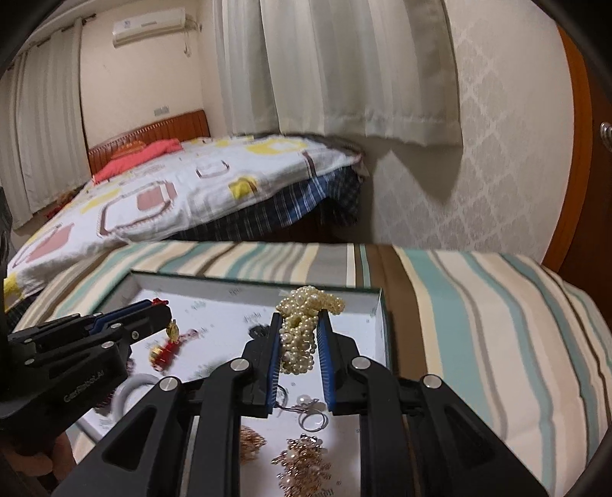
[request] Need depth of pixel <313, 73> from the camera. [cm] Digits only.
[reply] 63.4
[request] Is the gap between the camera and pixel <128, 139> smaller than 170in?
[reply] yep
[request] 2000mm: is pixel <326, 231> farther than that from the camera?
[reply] nope
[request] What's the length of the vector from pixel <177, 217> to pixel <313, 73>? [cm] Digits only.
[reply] 67.2
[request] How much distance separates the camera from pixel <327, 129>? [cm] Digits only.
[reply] 72.3
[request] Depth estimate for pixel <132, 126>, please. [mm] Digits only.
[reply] 1710
